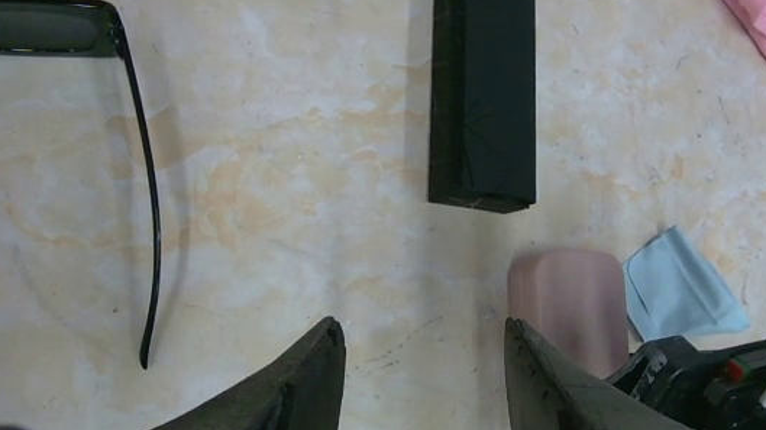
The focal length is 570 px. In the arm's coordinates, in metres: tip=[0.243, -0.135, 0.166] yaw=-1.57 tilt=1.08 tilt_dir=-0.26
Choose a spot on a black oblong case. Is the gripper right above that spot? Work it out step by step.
Black oblong case: at (482, 58)
Where the gripper would land: (298, 342)
Offset right in the picture ≈ 0.084 m
Offset up in the picture ≈ 0.150 m
Picture right, in the arm's axes = (cos(yaw), sin(yaw)) = (cos(-1.57), sin(-1.57)) = (0.001, -1.000)
Picture up, in the arm's axes = (-sin(yaw), cos(yaw)) = (1.000, 0.001)
Move = offset right × picture right + offset up × picture up = 0.084 × (0.001, -1.000) + 0.150 × (1.000, 0.001) = (0.150, -0.084) m
Target = tip + move = (0.243, -0.135) + (0.150, -0.084) = (0.393, -0.219) m
Distance to move = √(0.150² + (-0.084)²) = 0.172 m
Lined up (within 0.02 m)? 0.172 ≥ 0.02, so no
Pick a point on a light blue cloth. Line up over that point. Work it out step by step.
Light blue cloth: at (682, 293)
Where the gripper would land: (298, 342)
Offset right in the picture ≈ 0.267 m
Offset up in the picture ≈ 0.034 m
Picture right, in the arm's axes = (cos(yaw), sin(yaw)) = (cos(-1.57), sin(-1.57)) = (0.001, -1.000)
Picture up, in the arm's axes = (-sin(yaw), cos(yaw)) = (1.000, 0.001)
Move = offset right × picture right + offset up × picture up = 0.267 × (0.001, -1.000) + 0.034 × (1.000, 0.001) = (0.034, -0.267) m
Target = tip + move = (0.243, -0.135) + (0.034, -0.267) = (0.277, -0.402) m
Distance to move = √(0.034² + (-0.267)²) = 0.269 m
Already lined up (within 0.02 m)? 0.269 ≥ 0.02, so no
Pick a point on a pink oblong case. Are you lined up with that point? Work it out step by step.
Pink oblong case: at (569, 307)
Where the gripper would land: (298, 342)
Offset right in the picture ≈ 0.154 m
Offset up in the picture ≈ 0.020 m
Picture right, in the arm's axes = (cos(yaw), sin(yaw)) = (cos(-1.57), sin(-1.57)) = (0.001, -1.000)
Picture up, in the arm's axes = (-sin(yaw), cos(yaw)) = (1.000, 0.001)
Move = offset right × picture right + offset up × picture up = 0.154 × (0.001, -1.000) + 0.020 × (1.000, 0.001) = (0.020, -0.154) m
Target = tip + move = (0.243, -0.135) + (0.020, -0.154) = (0.263, -0.289) m
Distance to move = √(0.020² + (-0.154)²) = 0.155 m
Lined up (within 0.02 m)? 0.155 ≥ 0.02, so no
